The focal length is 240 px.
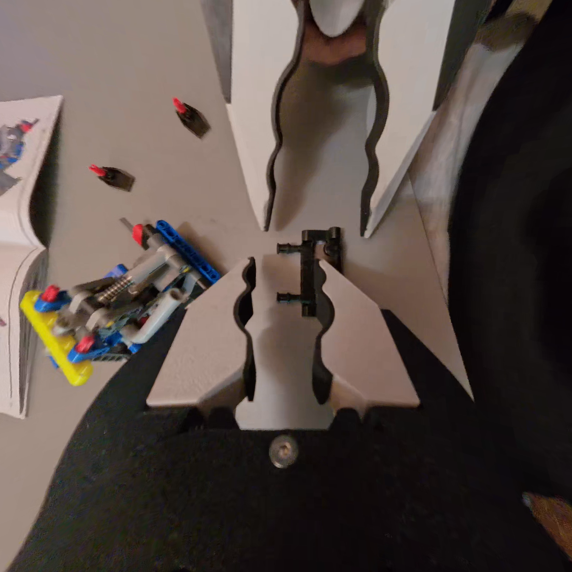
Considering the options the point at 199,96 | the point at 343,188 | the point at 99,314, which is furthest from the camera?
the point at 199,96

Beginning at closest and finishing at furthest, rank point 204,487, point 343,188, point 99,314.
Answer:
1. point 204,487
2. point 99,314
3. point 343,188

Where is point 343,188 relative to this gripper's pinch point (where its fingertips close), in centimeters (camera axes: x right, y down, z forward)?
(3.9, -5.1, 0.8)

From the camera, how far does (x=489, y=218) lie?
15.4cm

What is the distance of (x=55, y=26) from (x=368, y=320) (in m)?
0.349

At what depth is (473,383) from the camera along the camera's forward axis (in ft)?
0.532

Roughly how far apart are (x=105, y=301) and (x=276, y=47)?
138 mm

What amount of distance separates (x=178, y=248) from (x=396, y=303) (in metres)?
0.145

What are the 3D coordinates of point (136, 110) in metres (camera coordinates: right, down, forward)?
(-0.118, -0.138, 0.189)

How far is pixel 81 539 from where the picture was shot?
0.039 meters

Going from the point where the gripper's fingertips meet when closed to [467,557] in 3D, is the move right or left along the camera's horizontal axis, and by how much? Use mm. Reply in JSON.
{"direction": "right", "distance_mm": 28}

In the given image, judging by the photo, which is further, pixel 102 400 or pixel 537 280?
pixel 537 280

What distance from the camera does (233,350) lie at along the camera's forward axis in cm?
7.7

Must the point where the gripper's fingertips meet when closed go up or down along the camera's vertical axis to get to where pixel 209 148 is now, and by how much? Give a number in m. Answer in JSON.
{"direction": "up", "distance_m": 0.087}

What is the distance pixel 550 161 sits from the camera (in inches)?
5.17

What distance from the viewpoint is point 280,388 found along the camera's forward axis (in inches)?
6.32

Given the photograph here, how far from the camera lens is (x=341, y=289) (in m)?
0.107

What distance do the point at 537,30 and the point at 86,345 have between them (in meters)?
0.332

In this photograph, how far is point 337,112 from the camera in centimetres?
16.4

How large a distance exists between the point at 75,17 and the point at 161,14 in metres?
0.082

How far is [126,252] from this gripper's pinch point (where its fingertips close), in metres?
0.127

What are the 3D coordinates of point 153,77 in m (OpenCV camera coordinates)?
(-0.104, -0.164, 0.188)

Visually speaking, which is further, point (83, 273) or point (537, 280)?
point (83, 273)

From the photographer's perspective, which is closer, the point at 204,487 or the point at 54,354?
the point at 204,487

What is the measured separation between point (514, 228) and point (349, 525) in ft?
0.591

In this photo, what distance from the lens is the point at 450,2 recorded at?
85mm

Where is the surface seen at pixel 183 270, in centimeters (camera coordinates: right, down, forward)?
(-6.2, -1.0, 14.6)
